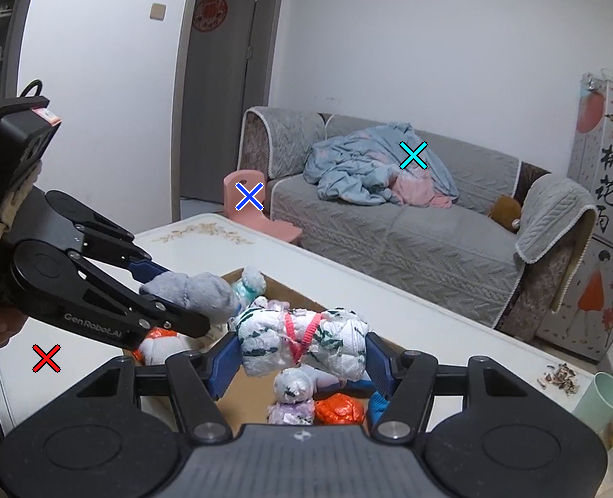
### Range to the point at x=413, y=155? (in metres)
Maybe 1.54 m.

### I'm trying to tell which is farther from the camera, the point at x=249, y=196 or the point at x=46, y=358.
The point at x=249, y=196.

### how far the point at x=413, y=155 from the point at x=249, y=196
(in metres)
Roughly 0.88 m.

